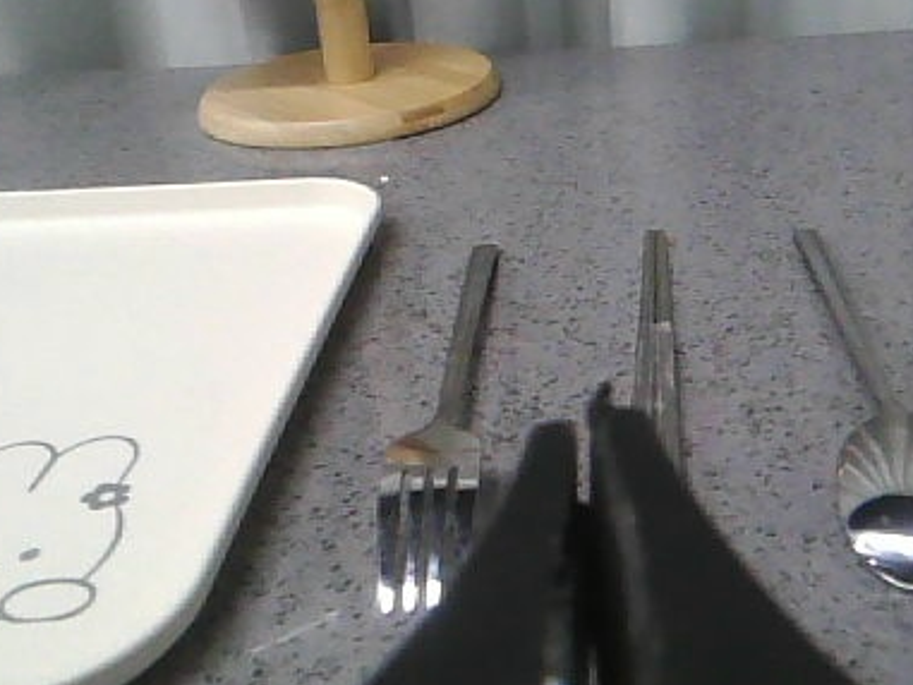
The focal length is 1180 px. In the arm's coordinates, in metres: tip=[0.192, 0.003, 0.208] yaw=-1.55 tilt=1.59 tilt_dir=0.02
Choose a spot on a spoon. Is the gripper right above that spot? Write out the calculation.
Spoon: pixel (904, 461)
Spot straight below the gripper: below the image
Gap right in the image ≈ 0.066 m
Gap up in the image ≈ 0.144 m
Image right, in the arm's axes = (cos(yaw), sin(yaw)) = (cos(-1.55), sin(-1.55)) = (0.021, -1.000)
Image up, in the arm's axes = (-sin(yaw), cos(yaw)) = (1.000, 0.021)
Move = gap right · image right + gap up · image up = 0.066 · (0.021, -1.000) + 0.144 · (1.000, 0.021) = (0.145, -0.063) m
New position = tip + move = (0.192, 0.003) + (0.145, -0.063) = (0.337, -0.060) m
Distance to move = √(0.145² + (-0.063)²) = 0.158 m
Lined up (within 0.02 m)? 0.158 ≥ 0.02, so no
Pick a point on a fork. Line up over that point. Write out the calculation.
Fork: pixel (446, 413)
Spot straight below the gripper: below the image
Gap right in the image ≈ -0.047 m
Gap up in the image ≈ 0.183 m
Image right, in the arm's axes = (cos(yaw), sin(yaw)) = (cos(-1.55), sin(-1.55)) = (0.021, -1.000)
Image up, in the arm's axes = (-sin(yaw), cos(yaw)) = (1.000, 0.021)
Move = gap right · image right + gap up · image up = -0.047 · (0.021, -1.000) + 0.183 · (1.000, 0.021) = (0.182, 0.051) m
New position = tip + move = (0.192, 0.003) + (0.182, 0.051) = (0.374, 0.054) m
Distance to move = √(0.182² + 0.051²) = 0.189 m
Lined up before the move (within 0.02 m)? 0.189 ≥ 0.02, so no
